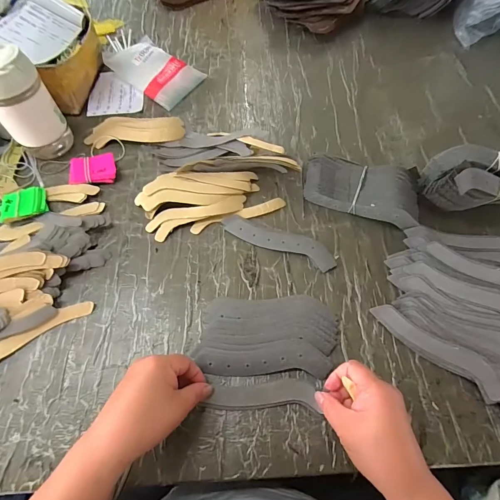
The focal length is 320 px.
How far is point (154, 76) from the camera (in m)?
0.601
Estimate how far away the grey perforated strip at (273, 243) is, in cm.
46.6
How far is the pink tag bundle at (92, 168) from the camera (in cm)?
51.7
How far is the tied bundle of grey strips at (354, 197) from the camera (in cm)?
48.9
